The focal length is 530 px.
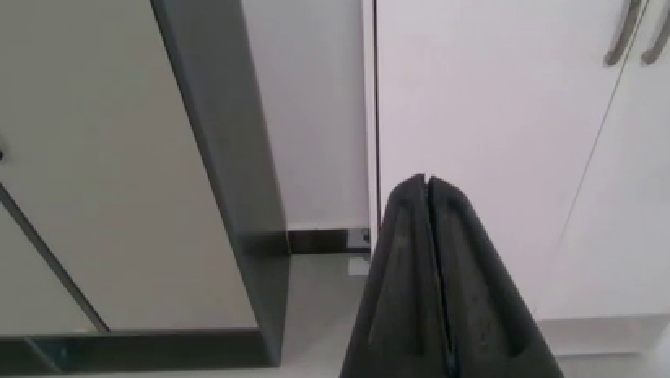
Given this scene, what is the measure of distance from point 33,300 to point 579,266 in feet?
2.608

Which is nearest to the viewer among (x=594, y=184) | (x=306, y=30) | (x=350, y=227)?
(x=594, y=184)

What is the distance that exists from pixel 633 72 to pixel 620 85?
0.056ft

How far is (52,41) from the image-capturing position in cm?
50.3

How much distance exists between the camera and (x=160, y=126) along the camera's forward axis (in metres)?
0.561

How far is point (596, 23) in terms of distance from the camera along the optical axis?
470 millimetres

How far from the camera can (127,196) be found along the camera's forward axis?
2.101 ft

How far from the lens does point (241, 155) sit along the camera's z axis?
2.416 ft

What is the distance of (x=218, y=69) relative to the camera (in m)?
0.637

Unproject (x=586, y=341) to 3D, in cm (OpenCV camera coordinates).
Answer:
(46.2, 28.0, 93.3)

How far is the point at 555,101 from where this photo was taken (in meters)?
0.533

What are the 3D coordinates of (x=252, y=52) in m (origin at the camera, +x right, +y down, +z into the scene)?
(-0.120, -0.201, 0.823)

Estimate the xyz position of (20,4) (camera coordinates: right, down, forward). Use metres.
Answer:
(-0.262, -0.154, 0.481)

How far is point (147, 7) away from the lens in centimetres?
47.1

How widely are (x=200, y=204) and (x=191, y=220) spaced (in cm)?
3.6

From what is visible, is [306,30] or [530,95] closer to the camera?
[530,95]

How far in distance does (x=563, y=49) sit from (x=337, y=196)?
0.606m

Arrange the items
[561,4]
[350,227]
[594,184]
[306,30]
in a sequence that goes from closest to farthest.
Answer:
[561,4]
[594,184]
[306,30]
[350,227]

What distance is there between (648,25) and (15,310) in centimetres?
90.7

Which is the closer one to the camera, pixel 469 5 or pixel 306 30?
pixel 469 5

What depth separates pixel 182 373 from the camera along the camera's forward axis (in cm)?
98.1

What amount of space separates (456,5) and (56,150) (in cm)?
43.6
